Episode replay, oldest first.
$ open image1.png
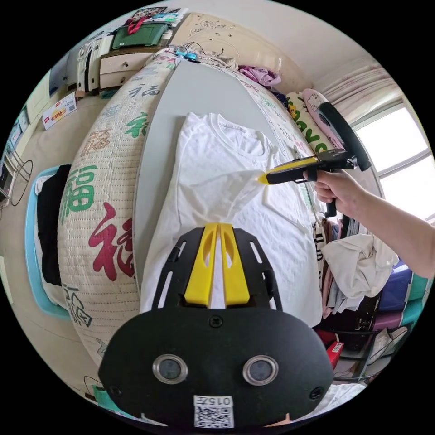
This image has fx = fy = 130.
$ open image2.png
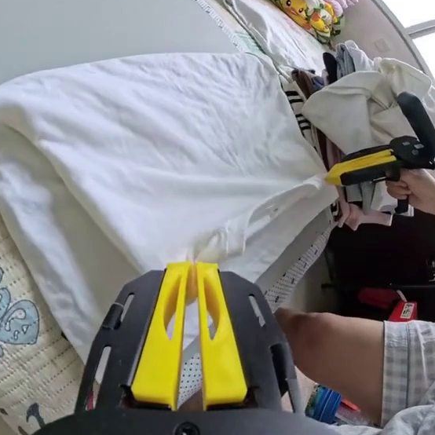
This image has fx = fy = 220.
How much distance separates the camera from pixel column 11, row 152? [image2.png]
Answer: 139 mm or so.
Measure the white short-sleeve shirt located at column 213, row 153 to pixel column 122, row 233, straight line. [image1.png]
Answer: Roughly 214 mm in a straight line.
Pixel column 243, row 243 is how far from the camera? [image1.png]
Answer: About 96 mm.
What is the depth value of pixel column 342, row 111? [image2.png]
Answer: Somewhere near 391 mm.
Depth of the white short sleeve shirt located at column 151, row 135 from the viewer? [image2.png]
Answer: The white short sleeve shirt located at column 151, row 135 sits about 219 mm away.
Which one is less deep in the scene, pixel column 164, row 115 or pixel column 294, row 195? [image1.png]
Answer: I'd say pixel column 164, row 115.
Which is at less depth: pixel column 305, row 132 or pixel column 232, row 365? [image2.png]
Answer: Going with pixel column 232, row 365.
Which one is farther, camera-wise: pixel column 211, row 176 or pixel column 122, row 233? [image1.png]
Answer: Pixel column 211, row 176 is further away.
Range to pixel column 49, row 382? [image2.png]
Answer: The depth is 118 mm.
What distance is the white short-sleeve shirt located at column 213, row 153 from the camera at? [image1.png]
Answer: Somewhere near 234 mm.
